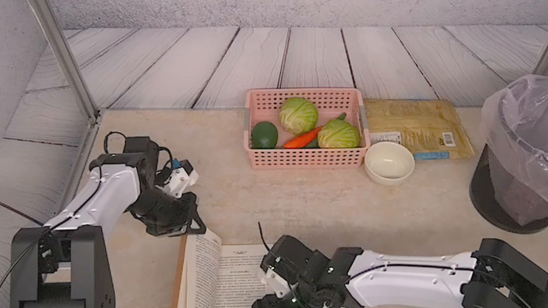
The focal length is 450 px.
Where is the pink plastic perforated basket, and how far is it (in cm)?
(261, 105), 121.0 cm
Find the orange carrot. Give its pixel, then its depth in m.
(298, 141), 1.141 m
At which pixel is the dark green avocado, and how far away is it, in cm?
(264, 135), 112.5 cm
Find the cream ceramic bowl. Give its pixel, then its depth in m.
(386, 163), 1.082 m
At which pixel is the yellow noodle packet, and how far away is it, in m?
(433, 129), 1.163 m
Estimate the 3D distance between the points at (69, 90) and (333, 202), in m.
0.732
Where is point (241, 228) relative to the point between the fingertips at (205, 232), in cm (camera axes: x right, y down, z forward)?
6.4, 1.1, 10.5
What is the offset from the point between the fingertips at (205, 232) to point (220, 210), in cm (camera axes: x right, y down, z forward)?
1.3, -2.3, 13.4
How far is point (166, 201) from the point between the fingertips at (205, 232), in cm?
13.8
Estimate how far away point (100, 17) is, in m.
1.058
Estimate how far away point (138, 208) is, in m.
0.762
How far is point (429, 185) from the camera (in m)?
1.082
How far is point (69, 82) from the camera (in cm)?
116.3
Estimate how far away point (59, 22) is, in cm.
105.8
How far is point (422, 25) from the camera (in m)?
1.076
